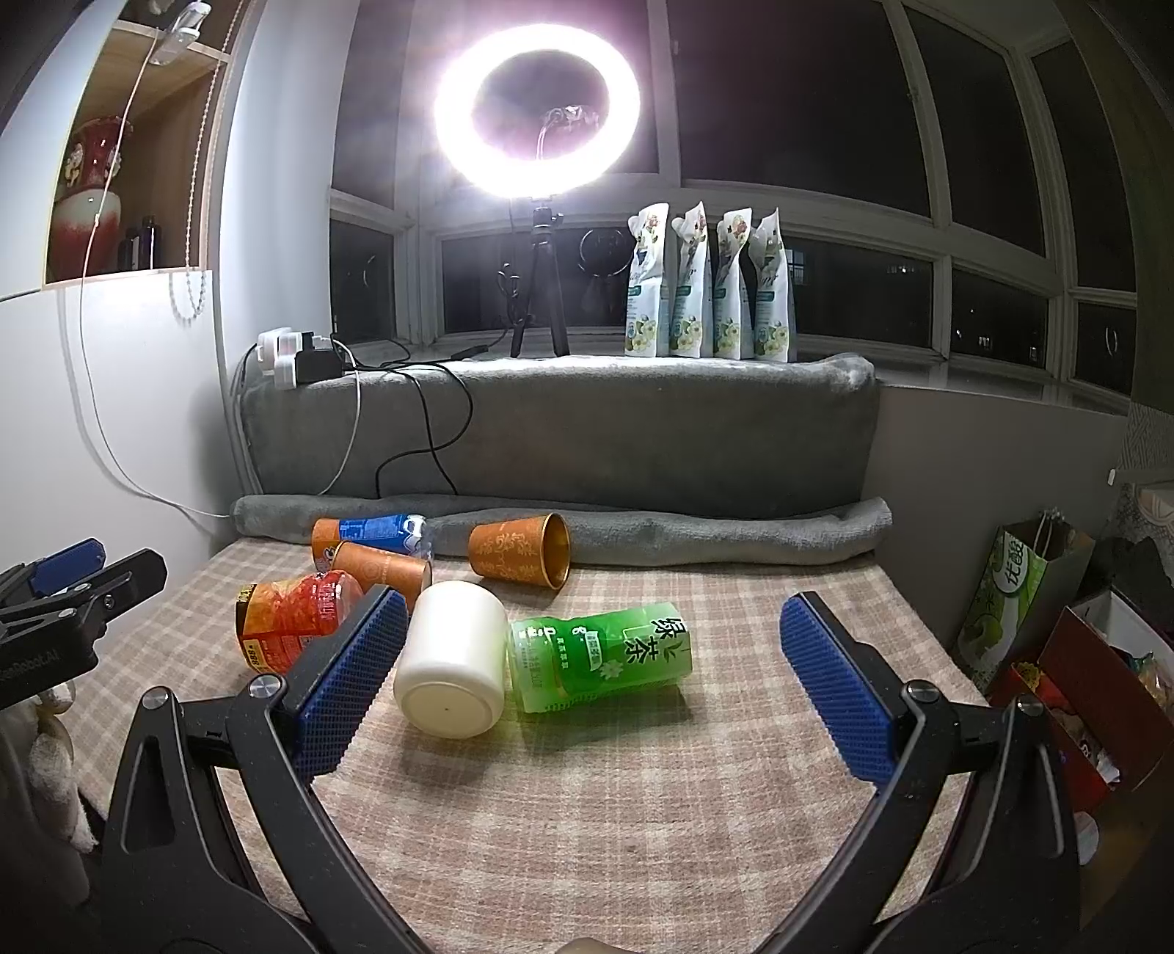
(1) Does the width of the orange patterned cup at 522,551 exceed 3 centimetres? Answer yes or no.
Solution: yes
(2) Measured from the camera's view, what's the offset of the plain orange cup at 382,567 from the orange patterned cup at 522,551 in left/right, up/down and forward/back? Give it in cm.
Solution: left by 11.8, down by 1.1 and back by 4.5
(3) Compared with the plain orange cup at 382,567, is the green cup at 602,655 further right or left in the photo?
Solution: right
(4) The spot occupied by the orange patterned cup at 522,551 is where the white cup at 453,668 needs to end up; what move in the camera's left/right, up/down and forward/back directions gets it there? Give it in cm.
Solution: right by 1.8, up by 4.1 and forward by 16.5
